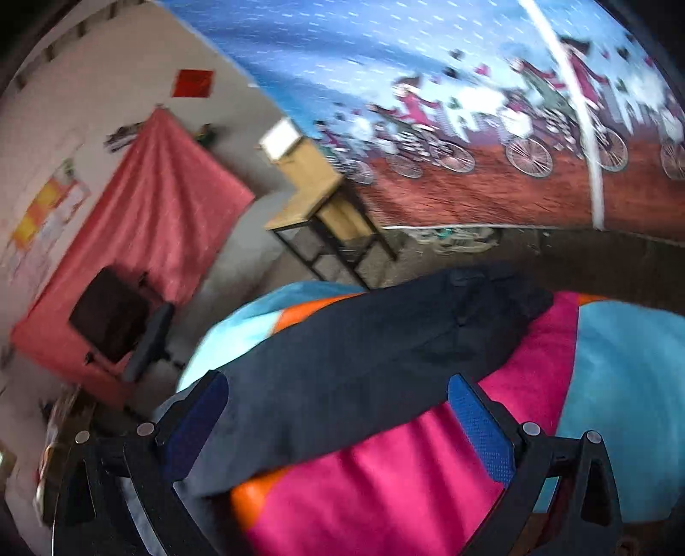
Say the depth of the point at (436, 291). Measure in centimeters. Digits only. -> 21.8
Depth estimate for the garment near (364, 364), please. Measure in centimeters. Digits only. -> 19.8
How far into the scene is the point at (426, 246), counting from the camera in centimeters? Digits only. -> 94.3
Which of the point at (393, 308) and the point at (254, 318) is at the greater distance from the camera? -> point at (254, 318)
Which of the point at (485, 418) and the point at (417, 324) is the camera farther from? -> point at (417, 324)
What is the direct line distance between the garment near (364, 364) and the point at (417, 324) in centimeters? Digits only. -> 5.2
